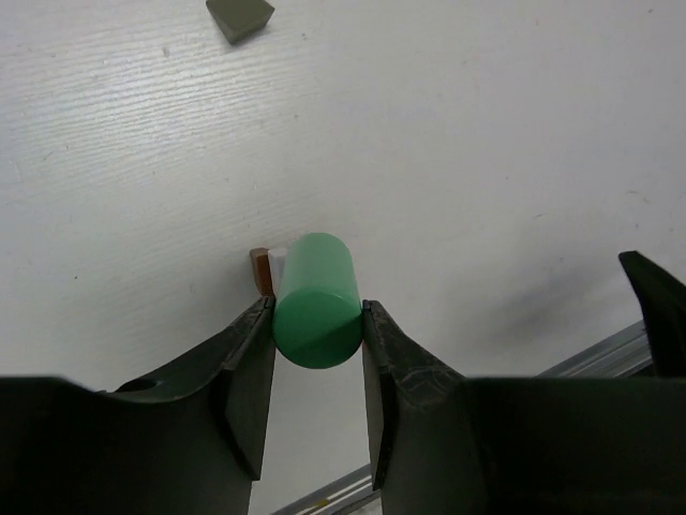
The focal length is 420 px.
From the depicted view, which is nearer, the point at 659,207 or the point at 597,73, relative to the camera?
the point at 597,73

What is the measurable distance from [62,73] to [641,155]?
0.489m

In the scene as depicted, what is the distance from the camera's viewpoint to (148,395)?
0.063 metres

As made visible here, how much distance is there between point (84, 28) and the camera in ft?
0.799

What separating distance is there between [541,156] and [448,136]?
0.098 metres

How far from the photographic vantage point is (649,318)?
0.222 metres

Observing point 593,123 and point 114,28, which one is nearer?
point 114,28

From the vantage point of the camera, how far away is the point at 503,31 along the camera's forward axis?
1.095 ft

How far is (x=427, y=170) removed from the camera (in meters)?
0.334

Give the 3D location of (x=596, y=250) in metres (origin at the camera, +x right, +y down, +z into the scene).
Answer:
(0.258, -0.011, 0.411)

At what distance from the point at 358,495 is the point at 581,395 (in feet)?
1.283

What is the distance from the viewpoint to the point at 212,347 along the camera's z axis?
0.320 feet

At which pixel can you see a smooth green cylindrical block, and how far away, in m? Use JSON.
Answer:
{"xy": [313, 275], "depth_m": 0.138}

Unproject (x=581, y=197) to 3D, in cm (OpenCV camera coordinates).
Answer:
(23.2, -6.0, 39.2)

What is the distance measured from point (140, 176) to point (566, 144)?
13.89 inches

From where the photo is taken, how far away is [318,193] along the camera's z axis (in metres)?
0.309

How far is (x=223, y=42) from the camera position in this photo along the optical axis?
26.9cm

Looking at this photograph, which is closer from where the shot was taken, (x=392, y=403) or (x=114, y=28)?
(x=392, y=403)
